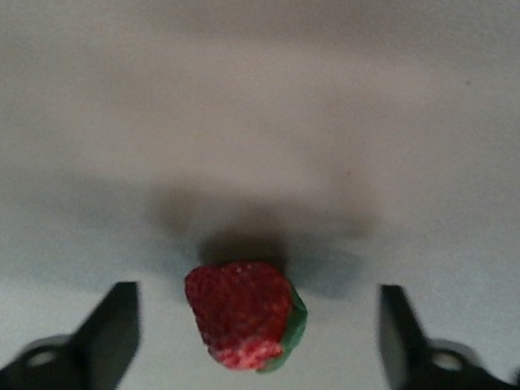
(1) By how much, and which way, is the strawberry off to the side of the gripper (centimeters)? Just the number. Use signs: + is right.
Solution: -0.2
